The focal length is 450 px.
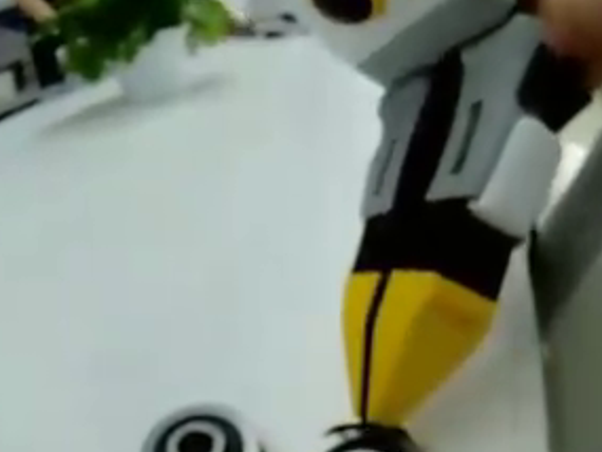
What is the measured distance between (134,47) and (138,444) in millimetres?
706

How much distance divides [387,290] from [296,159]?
0.297 meters

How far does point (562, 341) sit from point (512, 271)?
0.052 m

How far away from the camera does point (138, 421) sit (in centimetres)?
16.7

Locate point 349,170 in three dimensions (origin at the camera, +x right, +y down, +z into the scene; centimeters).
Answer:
(4.1, -4.8, 37.8)

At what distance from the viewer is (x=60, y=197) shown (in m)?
0.407

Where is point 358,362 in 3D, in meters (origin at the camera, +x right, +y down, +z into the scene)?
(0.017, 0.042, 0.135)

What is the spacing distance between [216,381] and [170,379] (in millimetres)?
22

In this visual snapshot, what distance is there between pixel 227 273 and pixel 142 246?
79 millimetres

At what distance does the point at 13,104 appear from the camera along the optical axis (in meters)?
2.029

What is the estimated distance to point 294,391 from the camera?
175 mm

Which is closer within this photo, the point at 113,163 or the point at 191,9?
the point at 113,163

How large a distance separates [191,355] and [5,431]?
0.103 meters

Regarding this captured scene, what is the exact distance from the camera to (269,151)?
44.1 cm

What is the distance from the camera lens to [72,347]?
0.211 meters

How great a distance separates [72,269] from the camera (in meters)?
0.282

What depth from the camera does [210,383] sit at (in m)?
0.184

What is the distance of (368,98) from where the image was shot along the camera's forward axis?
61.6cm

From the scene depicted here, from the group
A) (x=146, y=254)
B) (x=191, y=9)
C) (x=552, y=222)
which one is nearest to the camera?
(x=552, y=222)

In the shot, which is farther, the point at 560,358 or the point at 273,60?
the point at 273,60

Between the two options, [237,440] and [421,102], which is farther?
[421,102]

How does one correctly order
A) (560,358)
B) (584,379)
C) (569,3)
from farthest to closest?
(560,358), (584,379), (569,3)

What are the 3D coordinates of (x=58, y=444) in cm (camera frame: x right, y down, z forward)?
(-10.7, 9.0, 15.6)
